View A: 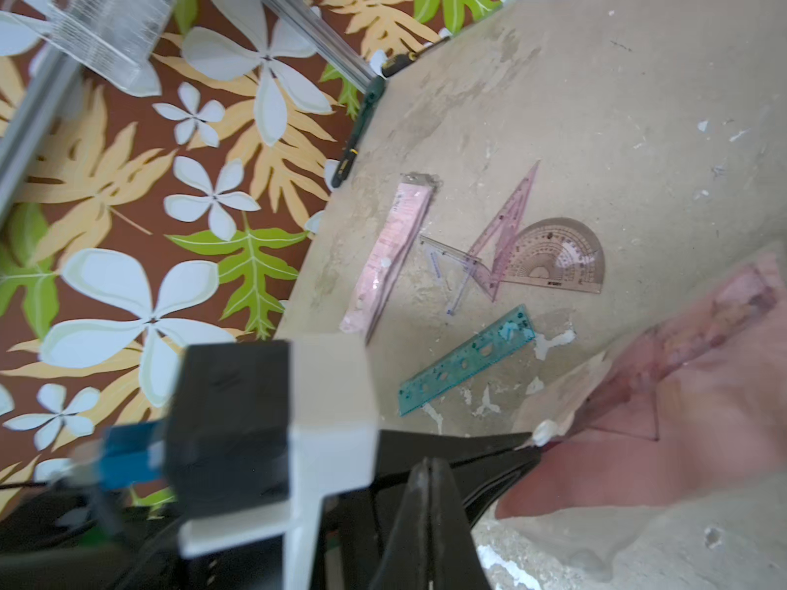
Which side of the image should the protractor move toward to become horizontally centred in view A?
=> left
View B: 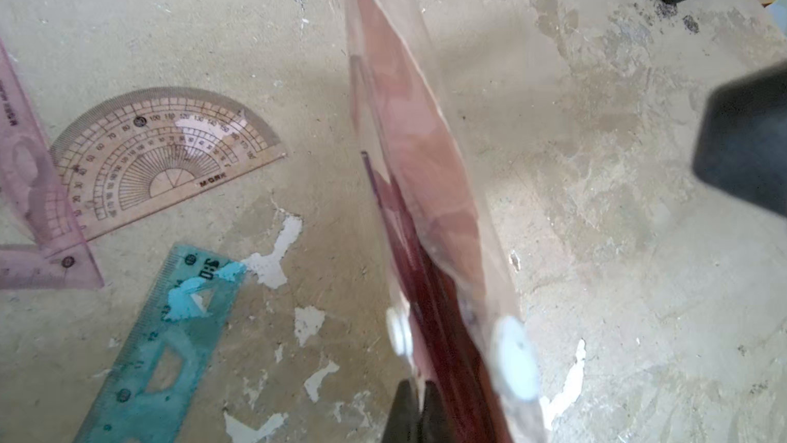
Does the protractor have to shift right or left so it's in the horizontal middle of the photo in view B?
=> right
